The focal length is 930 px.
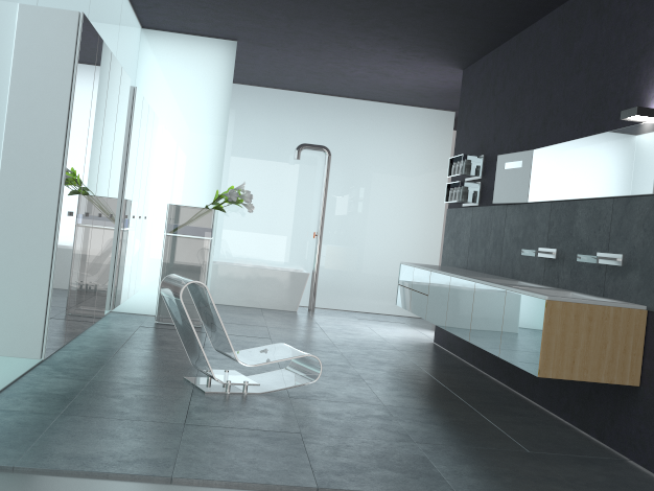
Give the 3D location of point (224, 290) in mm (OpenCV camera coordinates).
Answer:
(-1667, 736, 15118)

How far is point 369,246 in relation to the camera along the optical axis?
1653cm

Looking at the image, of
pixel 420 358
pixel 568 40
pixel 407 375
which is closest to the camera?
pixel 568 40

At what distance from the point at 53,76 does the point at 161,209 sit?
652 centimetres

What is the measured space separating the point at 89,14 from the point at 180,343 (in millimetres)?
3598

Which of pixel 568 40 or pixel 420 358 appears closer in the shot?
pixel 568 40

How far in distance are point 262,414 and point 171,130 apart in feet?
21.2

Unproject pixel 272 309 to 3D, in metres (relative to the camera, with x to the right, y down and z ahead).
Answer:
(-0.89, 1.05, 15.20)

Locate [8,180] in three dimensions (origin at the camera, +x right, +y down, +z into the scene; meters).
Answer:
(-1.99, -0.41, 5.88)

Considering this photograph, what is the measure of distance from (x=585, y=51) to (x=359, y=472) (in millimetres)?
4580

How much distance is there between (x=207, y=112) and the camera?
40.7ft

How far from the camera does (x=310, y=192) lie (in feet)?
53.8

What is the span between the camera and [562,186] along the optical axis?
821 centimetres

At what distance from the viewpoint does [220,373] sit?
7.78m

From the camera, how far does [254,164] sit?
1629 centimetres

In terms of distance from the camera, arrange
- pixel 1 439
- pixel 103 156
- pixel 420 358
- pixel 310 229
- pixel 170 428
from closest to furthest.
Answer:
pixel 1 439
pixel 170 428
pixel 103 156
pixel 420 358
pixel 310 229

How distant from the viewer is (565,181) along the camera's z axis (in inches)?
320

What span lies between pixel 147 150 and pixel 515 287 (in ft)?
17.7

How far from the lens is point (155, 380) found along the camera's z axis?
7.62 meters

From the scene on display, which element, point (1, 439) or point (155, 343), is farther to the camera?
point (155, 343)

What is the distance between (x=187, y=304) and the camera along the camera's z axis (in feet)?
38.2

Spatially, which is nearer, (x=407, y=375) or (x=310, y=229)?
(x=407, y=375)

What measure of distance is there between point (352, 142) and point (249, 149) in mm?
1835
